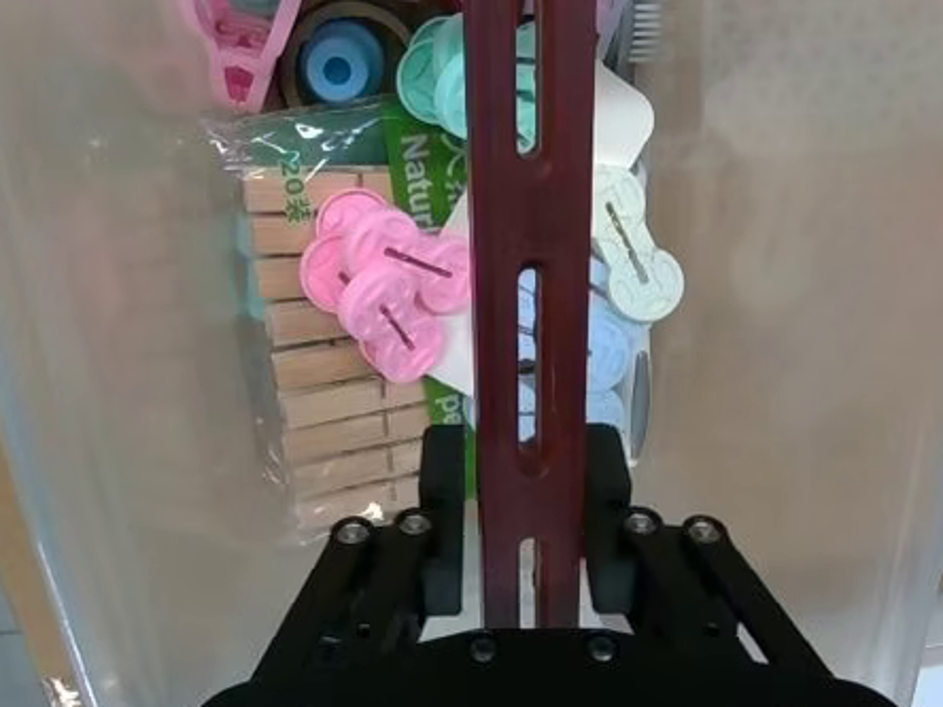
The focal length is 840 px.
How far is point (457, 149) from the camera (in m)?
0.27
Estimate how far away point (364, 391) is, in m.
0.29
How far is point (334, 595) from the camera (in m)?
0.14
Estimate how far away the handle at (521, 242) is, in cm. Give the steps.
Real size ≈ 2.0 cm
Endpoints: (472, 242), (589, 242)
Apparent size = 589 - 472 = 117 px
Distance = focal length · real size / apparent size = 840 · 2.0 / 117 = 14.4 cm
